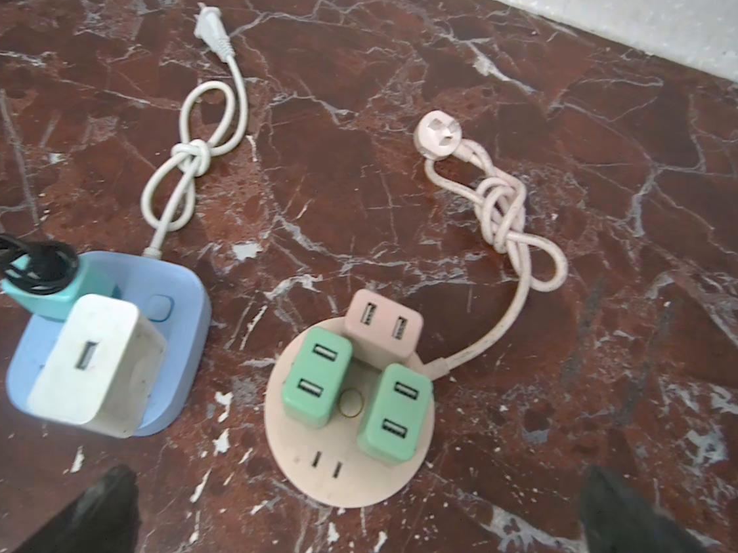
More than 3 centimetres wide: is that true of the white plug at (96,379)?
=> yes
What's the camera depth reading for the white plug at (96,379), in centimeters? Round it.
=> 21
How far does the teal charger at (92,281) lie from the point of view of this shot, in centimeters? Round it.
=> 24
